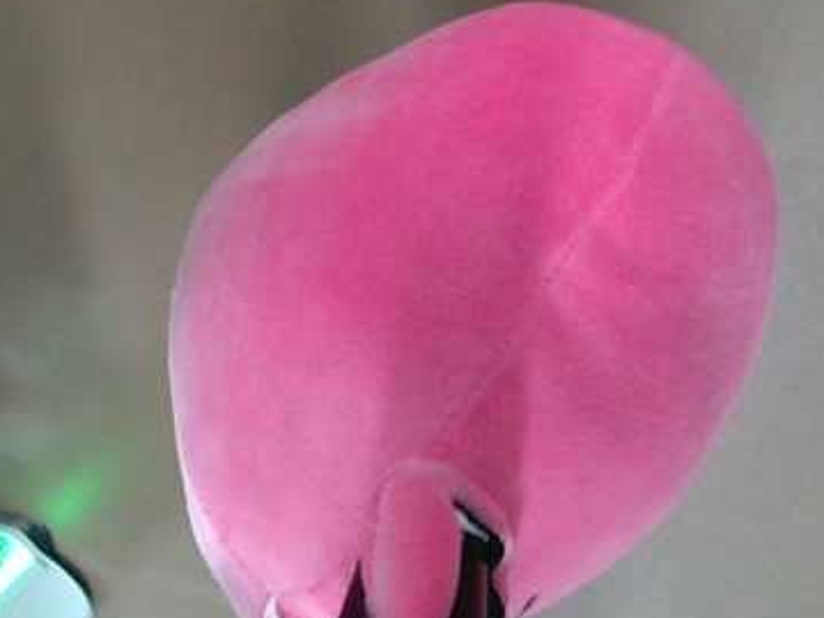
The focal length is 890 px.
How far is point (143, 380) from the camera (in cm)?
69.2
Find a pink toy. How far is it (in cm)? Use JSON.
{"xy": [476, 281], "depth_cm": 16.7}
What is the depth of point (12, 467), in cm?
83.1
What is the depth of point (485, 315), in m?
0.165
